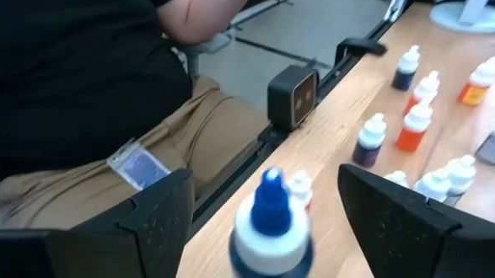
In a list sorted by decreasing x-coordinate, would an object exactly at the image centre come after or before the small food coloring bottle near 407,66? After.
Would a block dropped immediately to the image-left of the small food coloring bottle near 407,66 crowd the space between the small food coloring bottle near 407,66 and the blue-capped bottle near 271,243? Yes.
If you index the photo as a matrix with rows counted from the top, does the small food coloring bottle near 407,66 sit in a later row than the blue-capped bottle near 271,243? No.
